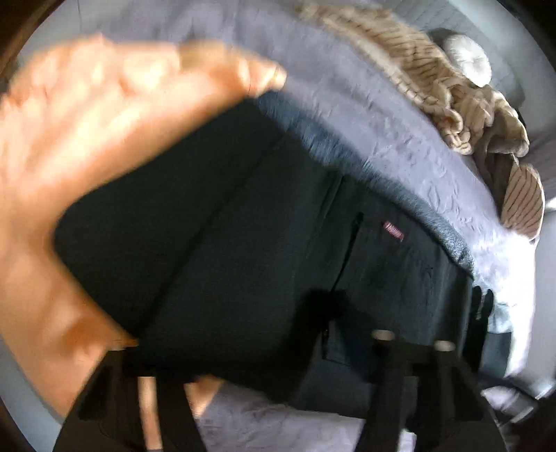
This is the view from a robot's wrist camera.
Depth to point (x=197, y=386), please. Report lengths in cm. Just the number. 9.8
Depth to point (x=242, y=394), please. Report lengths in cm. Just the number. 11.0
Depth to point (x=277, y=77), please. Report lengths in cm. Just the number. 16.4
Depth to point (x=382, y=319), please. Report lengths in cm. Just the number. 13.5
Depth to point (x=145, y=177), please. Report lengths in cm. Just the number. 10.4
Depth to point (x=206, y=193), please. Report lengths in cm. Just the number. 11.0
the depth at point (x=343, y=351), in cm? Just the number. 11.8
